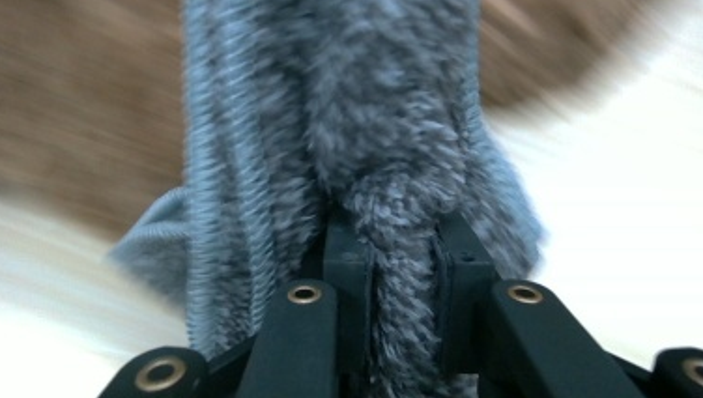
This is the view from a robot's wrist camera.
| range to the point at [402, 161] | 8.5cm. |
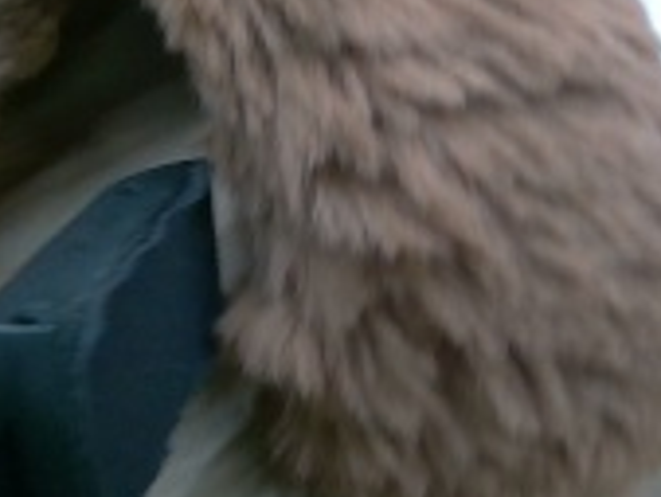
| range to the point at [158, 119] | 14.7cm. |
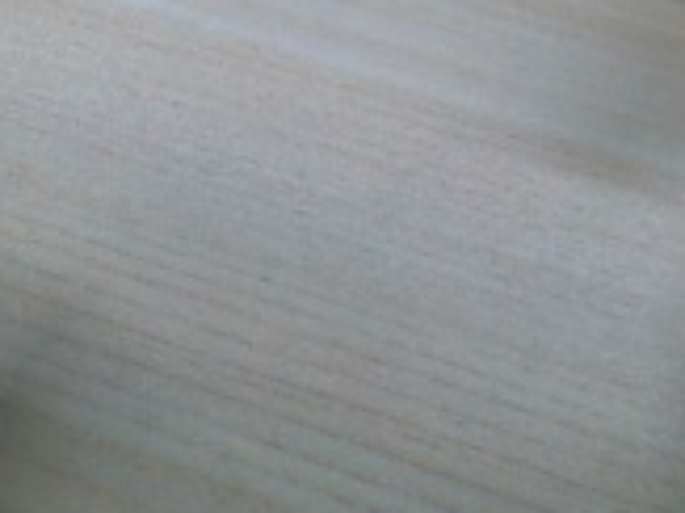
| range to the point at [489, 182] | 11.6cm. |
